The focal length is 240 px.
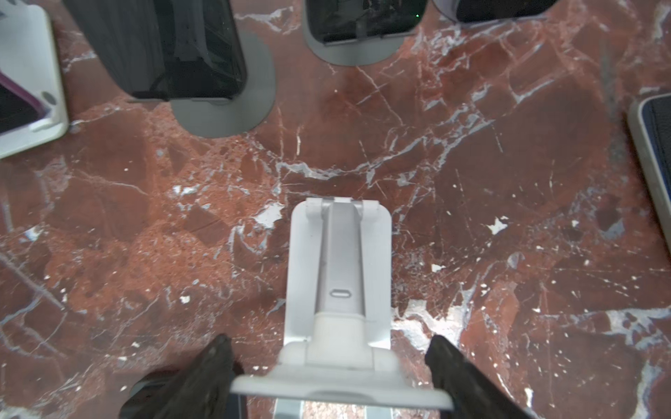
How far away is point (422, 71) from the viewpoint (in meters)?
0.179

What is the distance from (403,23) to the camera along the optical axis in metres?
0.144

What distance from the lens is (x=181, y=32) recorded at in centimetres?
11.0

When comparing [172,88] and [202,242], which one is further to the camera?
[202,242]

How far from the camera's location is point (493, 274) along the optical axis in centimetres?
15.7

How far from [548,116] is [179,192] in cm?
27.3

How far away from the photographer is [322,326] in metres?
0.093

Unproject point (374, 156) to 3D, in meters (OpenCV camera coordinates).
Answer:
(0.034, -0.037, 0.171)

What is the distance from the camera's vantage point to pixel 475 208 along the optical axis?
0.164m

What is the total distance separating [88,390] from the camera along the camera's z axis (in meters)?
0.157

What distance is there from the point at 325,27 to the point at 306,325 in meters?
0.171

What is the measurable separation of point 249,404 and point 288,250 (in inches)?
3.72

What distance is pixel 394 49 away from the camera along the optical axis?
0.182 metres

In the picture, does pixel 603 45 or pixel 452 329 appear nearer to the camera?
pixel 452 329

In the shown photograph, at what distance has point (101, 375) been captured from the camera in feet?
0.517

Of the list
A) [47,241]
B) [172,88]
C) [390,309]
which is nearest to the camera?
[172,88]

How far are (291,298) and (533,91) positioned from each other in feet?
0.729

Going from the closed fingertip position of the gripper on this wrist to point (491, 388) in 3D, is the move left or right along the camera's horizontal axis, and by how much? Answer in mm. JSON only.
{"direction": "right", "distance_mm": 47}

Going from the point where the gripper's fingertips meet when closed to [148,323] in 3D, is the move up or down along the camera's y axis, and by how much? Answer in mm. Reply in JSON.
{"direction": "down", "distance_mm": 21}

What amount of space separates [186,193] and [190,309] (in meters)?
0.076

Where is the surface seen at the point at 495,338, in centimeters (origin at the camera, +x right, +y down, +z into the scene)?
(10.9, 7.7, 15.2)

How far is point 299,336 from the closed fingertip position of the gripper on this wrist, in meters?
0.063

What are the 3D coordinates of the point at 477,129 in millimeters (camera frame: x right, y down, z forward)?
(110, -56, 171)

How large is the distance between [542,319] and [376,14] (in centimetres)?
20.6

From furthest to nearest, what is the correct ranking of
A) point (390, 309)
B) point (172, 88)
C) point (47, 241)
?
1. point (47, 241)
2. point (390, 309)
3. point (172, 88)

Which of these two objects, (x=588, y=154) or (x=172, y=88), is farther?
(x=588, y=154)

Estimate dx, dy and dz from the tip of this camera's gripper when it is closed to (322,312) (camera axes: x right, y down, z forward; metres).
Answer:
(-0.001, -0.011, 0.003)
